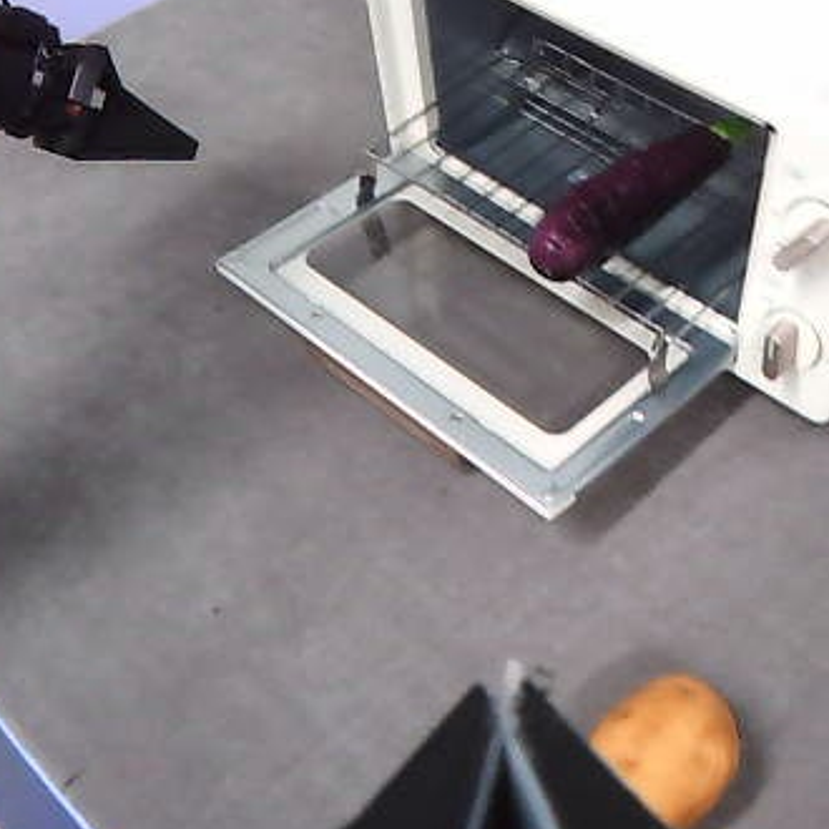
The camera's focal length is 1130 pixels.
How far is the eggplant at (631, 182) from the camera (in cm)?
63.0
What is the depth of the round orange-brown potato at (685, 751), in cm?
48.9
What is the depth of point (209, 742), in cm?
57.1
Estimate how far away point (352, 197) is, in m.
0.74
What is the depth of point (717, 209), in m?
0.73
